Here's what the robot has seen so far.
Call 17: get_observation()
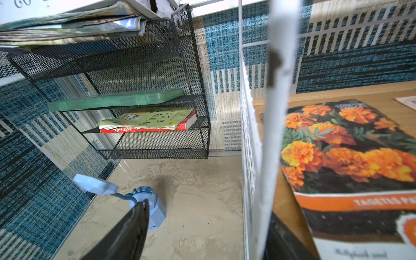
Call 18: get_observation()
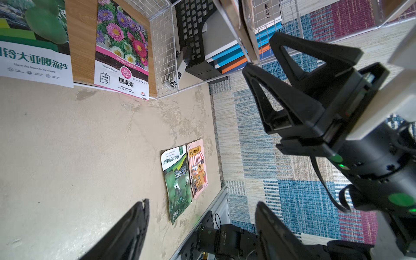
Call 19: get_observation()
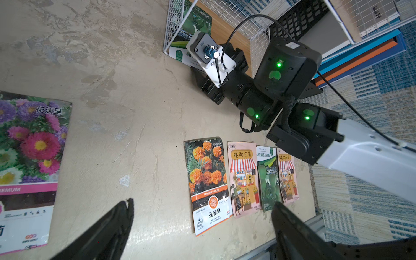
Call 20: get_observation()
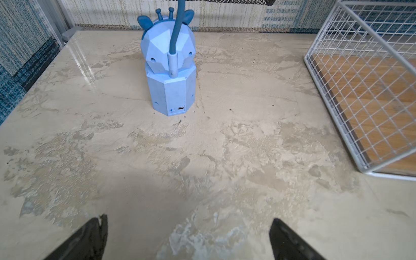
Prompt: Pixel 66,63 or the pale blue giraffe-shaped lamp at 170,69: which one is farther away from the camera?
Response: pixel 66,63

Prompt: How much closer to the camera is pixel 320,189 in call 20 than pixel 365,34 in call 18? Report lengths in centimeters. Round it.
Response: 30

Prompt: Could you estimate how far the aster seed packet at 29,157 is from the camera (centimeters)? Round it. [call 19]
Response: 18

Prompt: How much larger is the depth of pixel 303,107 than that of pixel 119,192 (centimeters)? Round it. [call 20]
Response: 10

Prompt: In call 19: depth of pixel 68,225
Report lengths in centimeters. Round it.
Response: 19

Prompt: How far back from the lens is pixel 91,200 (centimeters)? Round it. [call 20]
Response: 15

